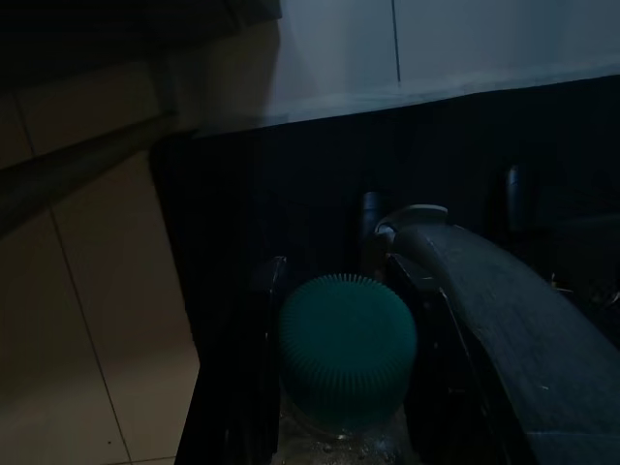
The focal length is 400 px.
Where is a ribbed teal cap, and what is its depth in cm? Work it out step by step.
Location: (348, 343)
Edges: (347, 275), (347, 431)
Apparent span = 431 - 275 = 156 px
Actual span ≈ 3.0 cm
Distance from the camera = focal length × actual span / apparent span = 400 × 3.0 / 156 = 7.7 cm
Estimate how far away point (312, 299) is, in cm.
8.0
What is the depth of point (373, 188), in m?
0.629
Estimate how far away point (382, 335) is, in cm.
7.4
